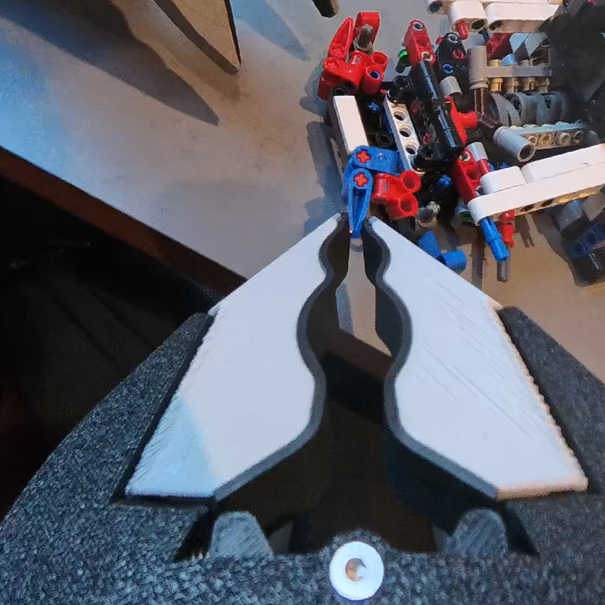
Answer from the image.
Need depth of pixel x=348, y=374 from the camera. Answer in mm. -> ~211 mm
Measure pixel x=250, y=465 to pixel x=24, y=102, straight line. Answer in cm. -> ~17.2 cm
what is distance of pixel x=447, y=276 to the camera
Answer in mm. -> ~104 mm
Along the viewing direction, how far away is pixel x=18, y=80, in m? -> ~0.182 m
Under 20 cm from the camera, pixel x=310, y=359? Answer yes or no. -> yes
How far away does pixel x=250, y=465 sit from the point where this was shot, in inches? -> ~2.7 in
